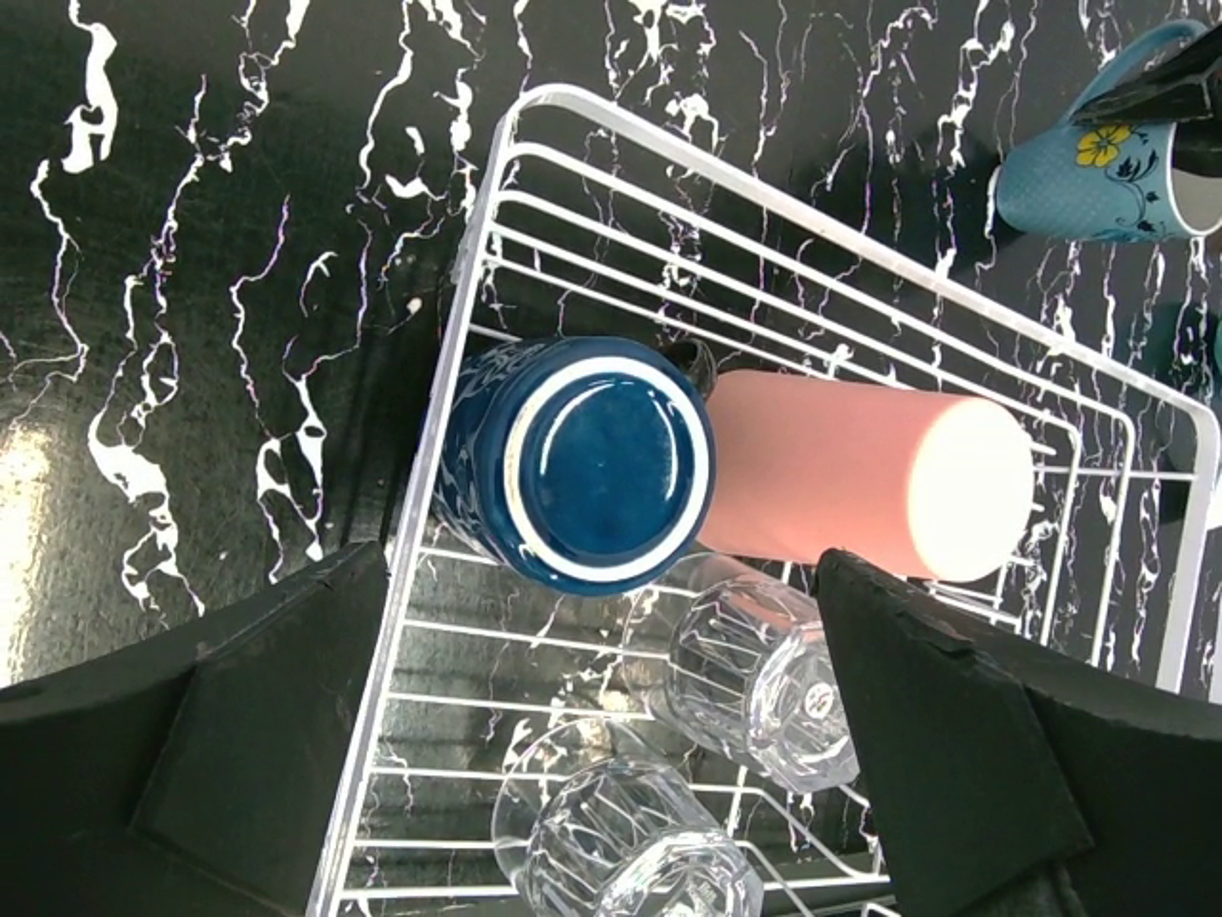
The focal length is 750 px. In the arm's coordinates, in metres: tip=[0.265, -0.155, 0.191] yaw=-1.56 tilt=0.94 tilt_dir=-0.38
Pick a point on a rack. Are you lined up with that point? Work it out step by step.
Rack: pixel (608, 228)
Going straight down, the gripper lands at: (479, 523)
Gap right in the image ≈ 0.091 m
Gap up in the image ≈ 0.125 m
Image right, in the arm's axes = (cos(yaw), sin(yaw)) = (cos(-1.56), sin(-1.56)) = (0.011, -1.000)
Image up, in the arm's axes = (-sin(yaw), cos(yaw)) = (1.000, 0.011)
Move = gap right × image right + gap up × image up = 0.091 × (0.011, -1.000) + 0.125 × (1.000, 0.011) = (0.126, -0.090) m
New position = tip + move = (0.265, -0.155) + (0.126, -0.090) = (0.391, -0.245) m
Distance to move = √(0.126² + (-0.090)²) = 0.155 m
Lined up (within 0.02 m)? 0.155 ≥ 0.02, so no
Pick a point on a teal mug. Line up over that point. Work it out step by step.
Teal mug: pixel (1075, 182)
Going straight down, the gripper lands at: (479, 523)
Gap right in the image ≈ 0.356 m
Gap up in the image ≈ 0.176 m
Image right, in the arm's axes = (cos(yaw), sin(yaw)) = (cos(-1.56), sin(-1.56)) = (0.011, -1.000)
Image up, in the arm's axes = (-sin(yaw), cos(yaw)) = (1.000, 0.011)
Move = gap right × image right + gap up × image up = 0.356 × (0.011, -1.000) + 0.176 × (1.000, 0.011) = (0.180, -0.354) m
New position = tip + move = (0.265, -0.155) + (0.180, -0.354) = (0.445, -0.509) m
Distance to move = √(0.180² + (-0.354)²) = 0.397 m
Lined up before the move (within 0.02 m)? 0.397 ≥ 0.02, so no
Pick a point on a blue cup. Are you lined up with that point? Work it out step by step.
Blue cup: pixel (575, 476)
Going straight down, the gripper lands at: (479, 523)
Gap right in the image ≈ 0.029 m
Gap up in the image ≈ 0.014 m
Image right, in the arm's axes = (cos(yaw), sin(yaw)) = (cos(-1.56), sin(-1.56)) = (0.011, -1.000)
Image up, in the arm's axes = (-sin(yaw), cos(yaw)) = (1.000, 0.011)
Move = gap right × image right + gap up × image up = 0.029 × (0.011, -1.000) + 0.014 × (1.000, 0.011) = (0.014, -0.029) m
New position = tip + move = (0.265, -0.155) + (0.014, -0.029) = (0.279, -0.184) m
Distance to move = √(0.014² + (-0.029)²) = 0.032 m
Lined up (within 0.02 m)? 0.032 ≥ 0.02, so no
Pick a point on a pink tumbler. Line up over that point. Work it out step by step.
Pink tumbler: pixel (905, 478)
Going straight down, the gripper lands at: (479, 523)
Gap right in the image ≈ 0.119 m
Gap up in the image ≈ 0.015 m
Image right, in the arm's axes = (cos(yaw), sin(yaw)) = (cos(-1.56), sin(-1.56)) = (0.011, -1.000)
Image up, in the arm's axes = (-sin(yaw), cos(yaw)) = (1.000, 0.011)
Move = gap right × image right + gap up × image up = 0.119 × (0.011, -1.000) + 0.015 × (1.000, 0.011) = (0.016, -0.119) m
New position = tip + move = (0.265, -0.155) + (0.016, -0.119) = (0.281, -0.274) m
Distance to move = √(0.016² + (-0.119)²) = 0.120 m
Lined up before the move (within 0.02 m)? 0.120 ≥ 0.02, so no
